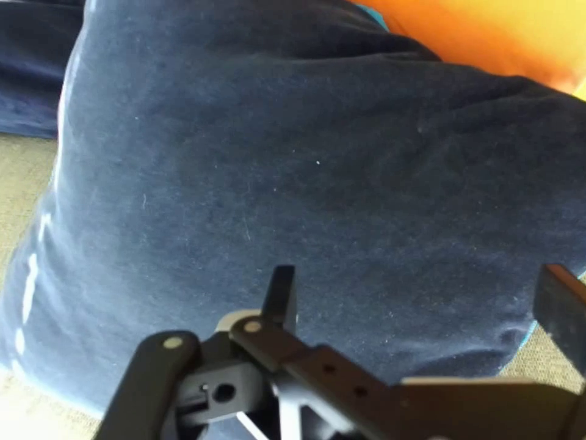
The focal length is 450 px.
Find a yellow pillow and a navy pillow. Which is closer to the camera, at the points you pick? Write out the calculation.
Yellow pillow: pixel (547, 40), depth ≈ 31.0 cm
Navy pillow: pixel (278, 139), depth ≈ 24.3 cm
Comparison: 24.3 < 31.0
Closer: navy pillow
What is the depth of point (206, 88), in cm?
24.3
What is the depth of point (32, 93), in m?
0.520
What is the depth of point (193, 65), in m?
0.244
